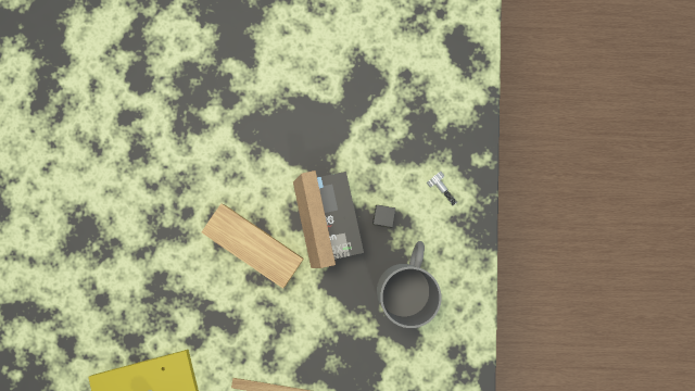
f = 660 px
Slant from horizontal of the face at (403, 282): 0 deg
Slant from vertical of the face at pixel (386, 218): 90 deg
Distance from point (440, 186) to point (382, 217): 99 mm
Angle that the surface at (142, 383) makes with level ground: 0 deg
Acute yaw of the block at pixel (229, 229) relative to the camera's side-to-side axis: 34 deg
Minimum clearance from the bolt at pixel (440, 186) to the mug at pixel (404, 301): 80 mm
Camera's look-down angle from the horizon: 86 deg
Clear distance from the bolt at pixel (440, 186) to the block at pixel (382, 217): 60 mm
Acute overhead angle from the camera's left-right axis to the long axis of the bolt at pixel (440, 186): 52 deg
